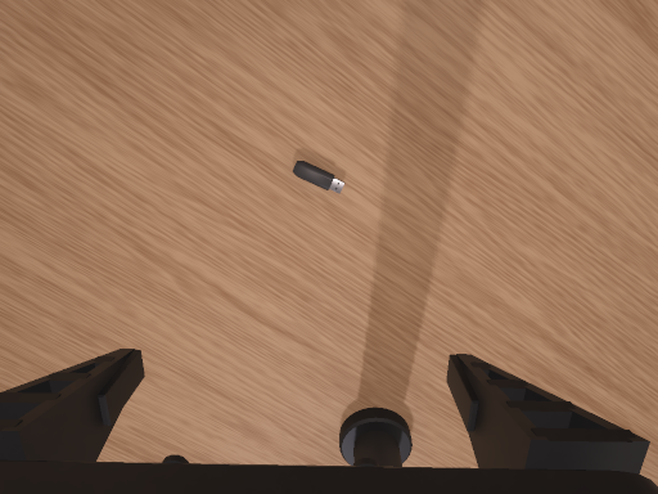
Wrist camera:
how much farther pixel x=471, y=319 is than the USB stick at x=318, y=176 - 6.5 cm.
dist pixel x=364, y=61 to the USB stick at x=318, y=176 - 11.1 cm.
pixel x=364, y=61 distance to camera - 36.7 cm.
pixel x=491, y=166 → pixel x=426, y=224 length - 8.3 cm.
